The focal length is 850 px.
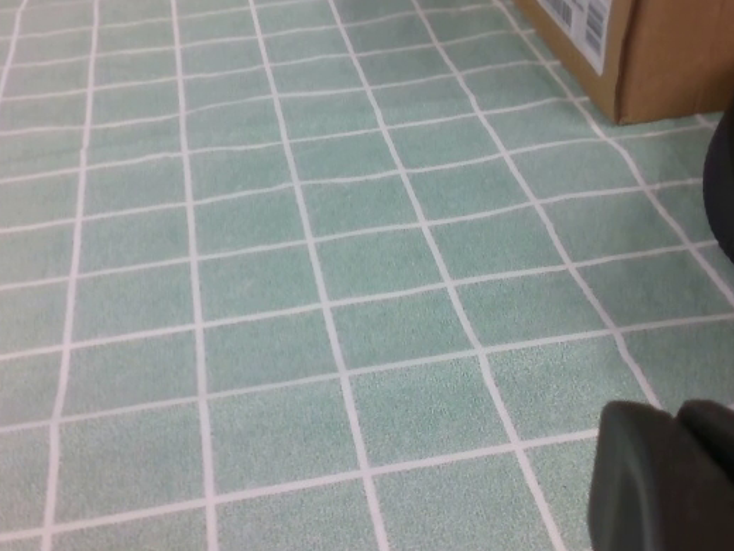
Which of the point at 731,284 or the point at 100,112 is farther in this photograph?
the point at 100,112

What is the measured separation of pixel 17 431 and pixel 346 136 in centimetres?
20.7

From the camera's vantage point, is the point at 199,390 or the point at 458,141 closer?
the point at 199,390

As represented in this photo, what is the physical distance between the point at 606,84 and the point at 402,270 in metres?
0.153

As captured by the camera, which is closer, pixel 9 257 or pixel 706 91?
pixel 9 257

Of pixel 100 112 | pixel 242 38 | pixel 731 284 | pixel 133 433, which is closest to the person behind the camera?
pixel 133 433

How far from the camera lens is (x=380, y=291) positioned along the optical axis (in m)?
0.328

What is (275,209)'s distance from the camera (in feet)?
1.220

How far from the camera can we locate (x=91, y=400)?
0.293 metres

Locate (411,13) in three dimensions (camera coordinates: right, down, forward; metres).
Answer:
(0.026, -0.156, 0.513)

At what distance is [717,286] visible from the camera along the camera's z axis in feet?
1.053

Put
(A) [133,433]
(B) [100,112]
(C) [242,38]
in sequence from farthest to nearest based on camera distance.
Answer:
(C) [242,38], (B) [100,112], (A) [133,433]

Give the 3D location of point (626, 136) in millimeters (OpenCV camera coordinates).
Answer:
(119, -64, 401)

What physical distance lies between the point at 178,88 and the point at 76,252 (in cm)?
14.0

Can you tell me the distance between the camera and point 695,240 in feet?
1.120

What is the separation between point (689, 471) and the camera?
0.091m

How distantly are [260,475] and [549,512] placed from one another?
88 millimetres

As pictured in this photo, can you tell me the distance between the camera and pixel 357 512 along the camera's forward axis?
0.835 feet

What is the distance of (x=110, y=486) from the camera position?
0.265 meters

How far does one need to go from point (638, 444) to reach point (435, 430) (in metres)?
0.182

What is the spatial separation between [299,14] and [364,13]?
0.040 m

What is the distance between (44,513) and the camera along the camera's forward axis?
0.847ft

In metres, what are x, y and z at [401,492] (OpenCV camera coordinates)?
(0.010, 0.066, 0.259)
